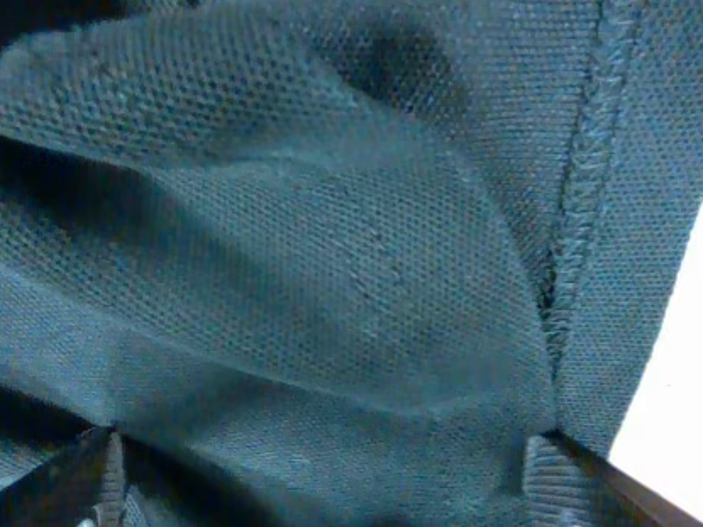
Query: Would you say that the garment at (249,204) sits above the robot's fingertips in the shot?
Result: yes
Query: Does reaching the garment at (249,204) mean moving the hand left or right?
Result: left
